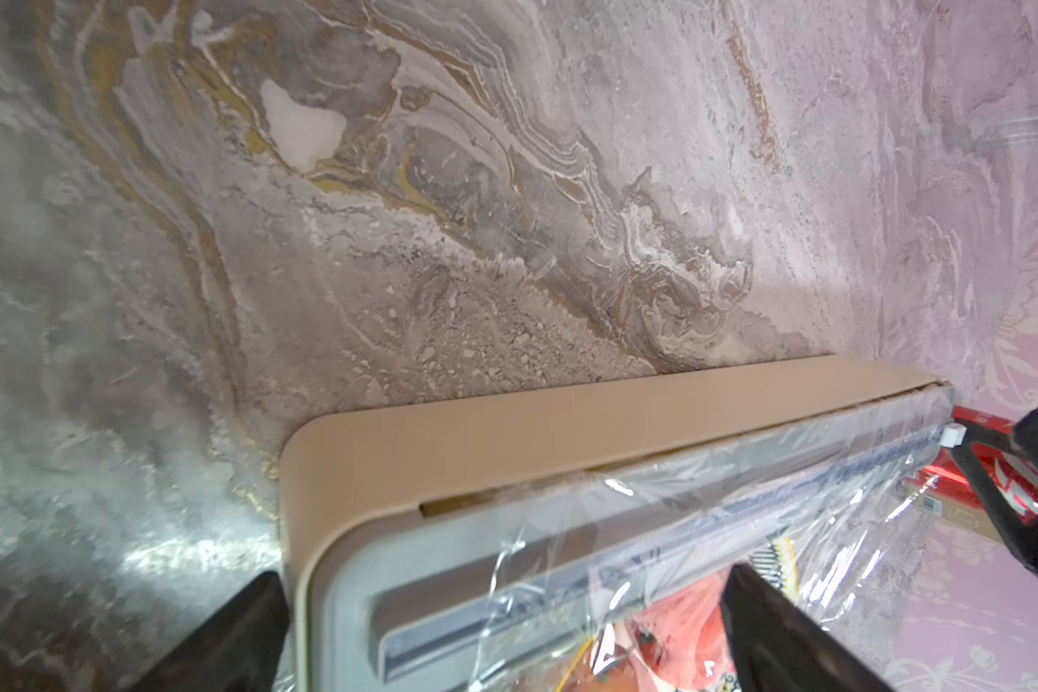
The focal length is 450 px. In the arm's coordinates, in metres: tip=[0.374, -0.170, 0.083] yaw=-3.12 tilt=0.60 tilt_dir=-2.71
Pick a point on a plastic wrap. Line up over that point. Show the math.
Plastic wrap: pixel (707, 515)
Where the gripper would land: (486, 560)
Gap right in the picture: about 0.081 m
Gap up in the picture: about -0.017 m, after correcting for the viewing angle (in raw pixels, the point is above the landing spot)
Picture right, in the arm's axes = (cos(yaw), sin(yaw)) = (cos(-3.12), sin(-3.12)) = (-1.000, -0.022)
Picture up, in the arm's axes = (-sin(yaw), cos(yaw)) = (0.022, -1.000)
Move = gap right * picture right + gap up * picture up = 0.081 * (-1.000, -0.022) + (-0.017) * (0.022, -1.000) = (-0.081, 0.015) m
Goal = tip + move = (0.374, -0.170) + (-0.081, 0.015) = (0.293, -0.155) m
Length of the move = sqrt((-0.081)^2 + 0.015^2) = 0.082 m
Lined up to begin with (within 0.02 m)? 0.082 >= 0.02, so no
